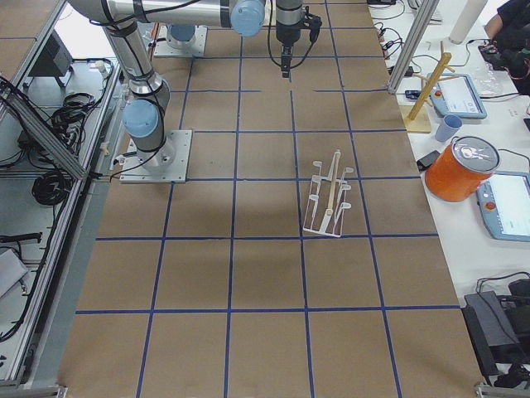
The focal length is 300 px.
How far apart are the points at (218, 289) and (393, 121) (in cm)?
100.4
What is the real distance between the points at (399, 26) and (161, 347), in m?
2.013
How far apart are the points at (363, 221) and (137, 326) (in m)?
0.817
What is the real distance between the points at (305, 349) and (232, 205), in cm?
53.4
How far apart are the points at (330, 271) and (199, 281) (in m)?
0.433
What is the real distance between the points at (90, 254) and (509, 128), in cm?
182.8
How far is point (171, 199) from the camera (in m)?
1.141
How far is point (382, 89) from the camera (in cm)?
140.5
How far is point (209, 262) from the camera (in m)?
1.021
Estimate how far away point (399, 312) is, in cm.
93.6
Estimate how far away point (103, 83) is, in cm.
240.3
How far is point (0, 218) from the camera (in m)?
1.816
